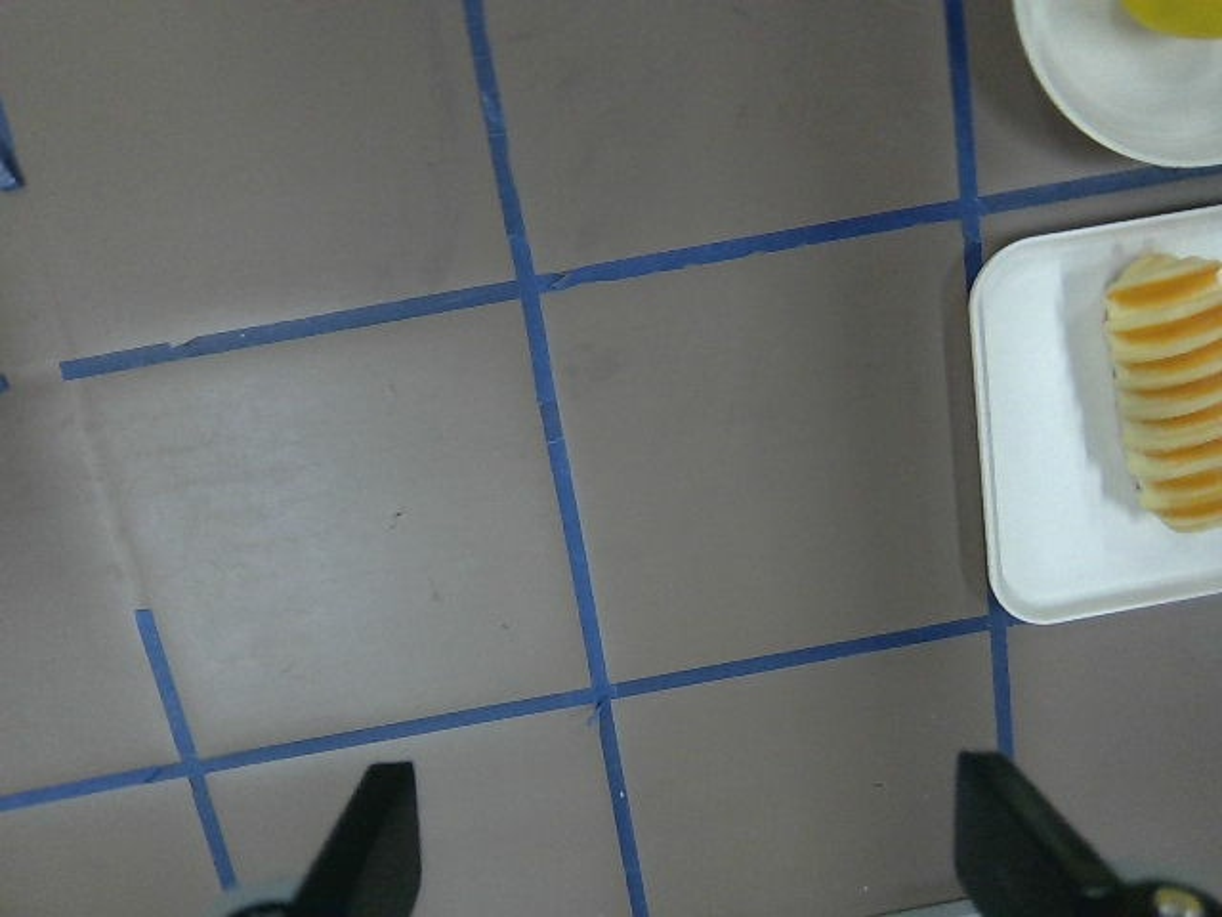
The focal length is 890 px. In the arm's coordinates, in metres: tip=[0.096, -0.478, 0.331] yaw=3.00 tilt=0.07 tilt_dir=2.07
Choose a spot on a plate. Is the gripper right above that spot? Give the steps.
Plate: at (1075, 549)
Spot straight below the gripper: (612, 462)
Offset right in the picture ~ 0.269 m
Offset up in the picture ~ -0.062 m
Picture right, in the arm's axes = (cos(yaw), sin(yaw)) = (cos(3.00), sin(3.00)) = (-0.990, 0.141)
Picture up, in the arm's axes = (-sin(yaw), cos(yaw)) = (-0.141, -0.990)
Move = offset right * picture right + offset up * picture up = 0.269 * (-0.990, 0.141) + (-0.062) * (-0.141, -0.990) = (-0.258, 0.099) m
Goal = tip + move = (0.096, -0.478) + (-0.258, 0.099) = (-0.162, -0.379) m
Length of the move = sqrt((-0.258)**2 + 0.099**2) = 0.276 m
Lined up (within 0.02 m)? 0.276 >= 0.02, so no
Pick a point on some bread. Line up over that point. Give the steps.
Bread: at (1165, 304)
Spot straight below the gripper: (612, 462)
Offset right in the picture ~ 0.282 m
Offset up in the picture ~ 0.080 m
Picture right, in the arm's axes = (cos(yaw), sin(yaw)) = (cos(3.00), sin(3.00)) = (-0.990, 0.141)
Picture up, in the arm's axes = (-sin(yaw), cos(yaw)) = (-0.141, -0.990)
Move = offset right * picture right + offset up * picture up = 0.282 * (-0.990, 0.141) + 0.080 * (-0.141, -0.990) = (-0.290, -0.039) m
Goal = tip + move = (0.096, -0.478) + (-0.290, -0.039) = (-0.194, -0.517) m
Length of the move = sqrt((-0.290)**2 + (-0.039)**2) = 0.293 m
Lined up before the move (within 0.02 m)? 0.293 >= 0.02, so no
